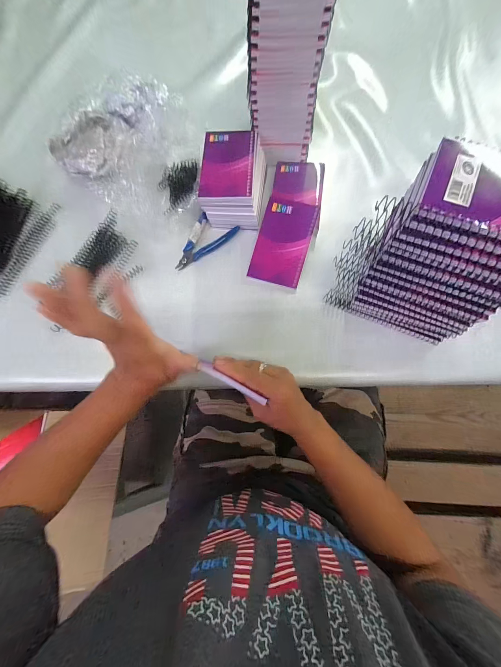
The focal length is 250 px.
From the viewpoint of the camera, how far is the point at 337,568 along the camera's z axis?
234 millimetres

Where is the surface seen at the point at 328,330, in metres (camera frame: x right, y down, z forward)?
(0.113, -0.004, 0.368)

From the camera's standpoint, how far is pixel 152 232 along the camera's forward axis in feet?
1.370

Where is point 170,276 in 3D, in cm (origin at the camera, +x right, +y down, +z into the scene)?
(-12.7, -9.1, 40.4)

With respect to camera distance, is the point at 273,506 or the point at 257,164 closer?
the point at 273,506

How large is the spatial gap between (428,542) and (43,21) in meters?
1.228

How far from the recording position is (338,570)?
0.762 ft

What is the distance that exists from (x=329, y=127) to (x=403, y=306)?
0.423 metres

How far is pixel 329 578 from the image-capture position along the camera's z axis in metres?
0.219

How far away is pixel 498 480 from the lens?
0.826 m

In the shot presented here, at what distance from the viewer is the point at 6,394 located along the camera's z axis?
686 millimetres

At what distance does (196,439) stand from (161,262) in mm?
309

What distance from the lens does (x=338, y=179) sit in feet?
1.665

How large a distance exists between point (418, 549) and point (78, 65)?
1.114m

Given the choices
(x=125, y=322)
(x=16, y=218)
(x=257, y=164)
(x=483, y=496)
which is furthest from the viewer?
(x=483, y=496)

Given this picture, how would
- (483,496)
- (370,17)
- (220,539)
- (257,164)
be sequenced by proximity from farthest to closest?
1. (483,496)
2. (370,17)
3. (257,164)
4. (220,539)

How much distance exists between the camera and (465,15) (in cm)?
52.3

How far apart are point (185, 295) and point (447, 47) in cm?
73.2

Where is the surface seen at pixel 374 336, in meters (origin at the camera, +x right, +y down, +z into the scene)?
(0.175, 0.005, 0.360)

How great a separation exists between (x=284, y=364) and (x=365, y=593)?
0.241 meters

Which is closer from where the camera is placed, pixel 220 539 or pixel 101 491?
pixel 220 539

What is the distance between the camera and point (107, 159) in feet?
1.400
